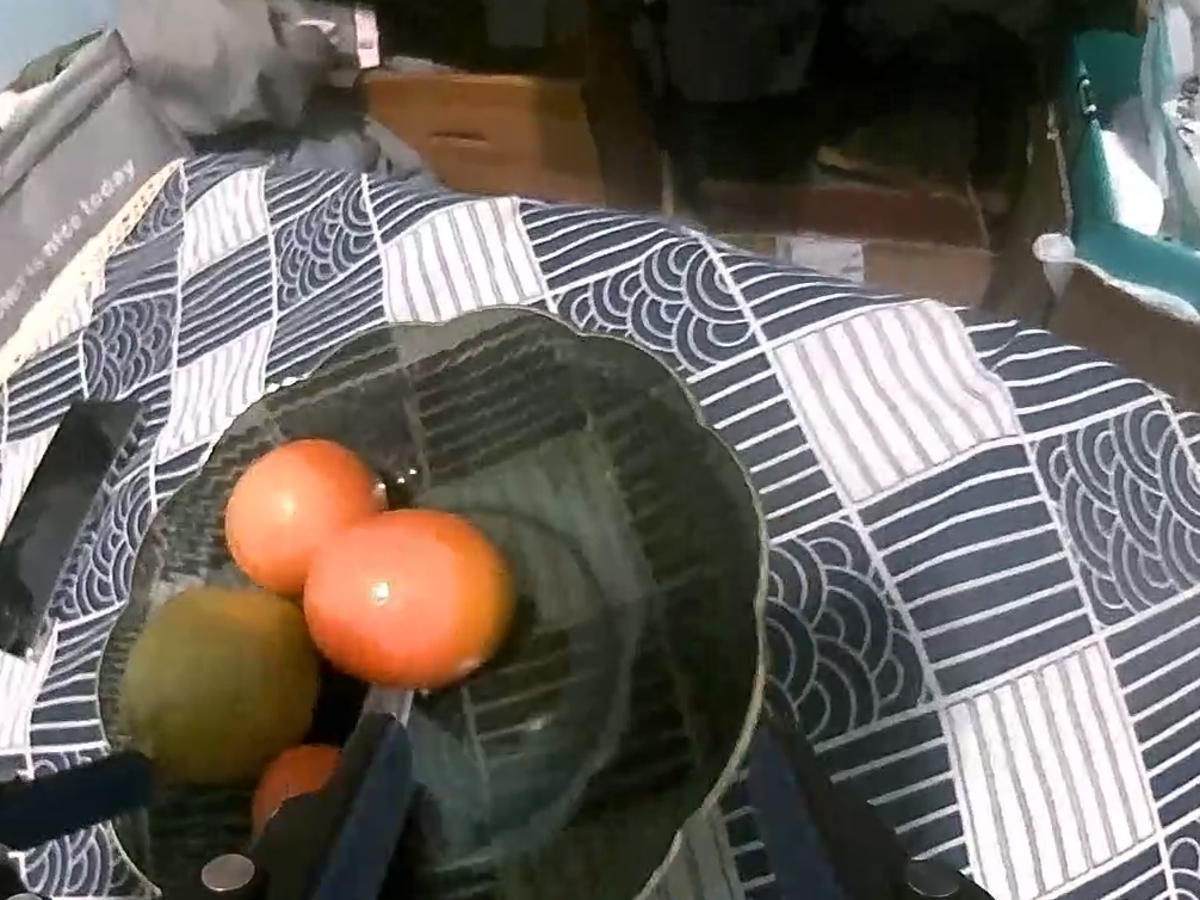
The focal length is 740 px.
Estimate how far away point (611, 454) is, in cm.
27.0
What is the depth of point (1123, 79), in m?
0.330
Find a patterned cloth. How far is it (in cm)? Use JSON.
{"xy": [1066, 624], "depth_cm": 20.1}
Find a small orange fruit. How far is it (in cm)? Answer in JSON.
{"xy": [410, 598], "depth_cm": 21.1}
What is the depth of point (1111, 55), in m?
0.329
